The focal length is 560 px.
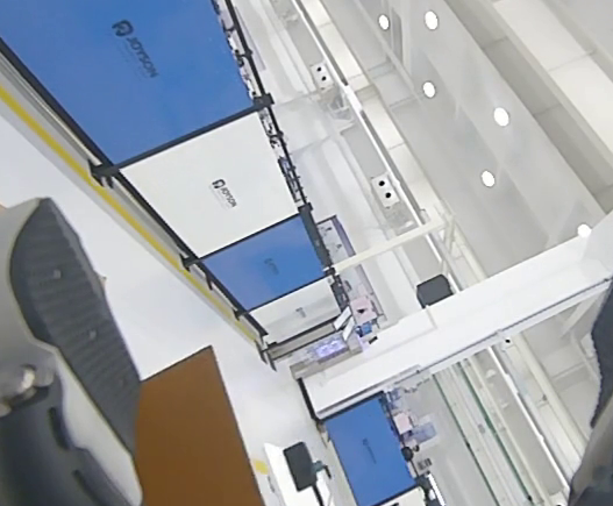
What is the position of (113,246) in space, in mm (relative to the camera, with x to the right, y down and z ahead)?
(-1080, -41, 3190)

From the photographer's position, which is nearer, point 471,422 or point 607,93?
point 607,93

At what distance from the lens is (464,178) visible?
25.725 ft

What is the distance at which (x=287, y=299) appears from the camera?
5832 millimetres

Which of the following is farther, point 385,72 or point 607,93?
point 385,72

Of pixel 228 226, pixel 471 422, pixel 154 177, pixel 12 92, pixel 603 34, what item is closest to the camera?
pixel 12 92

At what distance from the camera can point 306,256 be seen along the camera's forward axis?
5035 millimetres

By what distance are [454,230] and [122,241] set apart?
17.697 feet

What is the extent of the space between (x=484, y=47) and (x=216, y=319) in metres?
4.509

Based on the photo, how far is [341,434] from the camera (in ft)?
22.258

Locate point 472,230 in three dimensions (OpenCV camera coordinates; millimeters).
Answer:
(2339, -307, 7683)

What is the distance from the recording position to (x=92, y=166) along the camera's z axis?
3345 mm

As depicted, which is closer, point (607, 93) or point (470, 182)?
point (607, 93)

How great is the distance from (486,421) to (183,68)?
21.635ft

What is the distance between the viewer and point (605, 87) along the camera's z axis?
5552 millimetres

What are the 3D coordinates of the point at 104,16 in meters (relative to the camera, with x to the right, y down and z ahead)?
(-0.944, -1.097, 2.556)

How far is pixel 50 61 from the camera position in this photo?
2.680 metres

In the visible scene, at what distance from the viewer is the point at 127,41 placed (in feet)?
8.848

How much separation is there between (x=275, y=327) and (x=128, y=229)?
282.0 cm

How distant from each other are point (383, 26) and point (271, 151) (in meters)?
5.453

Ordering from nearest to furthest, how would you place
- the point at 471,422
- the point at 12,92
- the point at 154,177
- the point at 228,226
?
the point at 12,92 < the point at 154,177 < the point at 228,226 < the point at 471,422

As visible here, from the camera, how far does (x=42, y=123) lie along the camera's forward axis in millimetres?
2885

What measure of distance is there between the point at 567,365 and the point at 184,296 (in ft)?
17.542
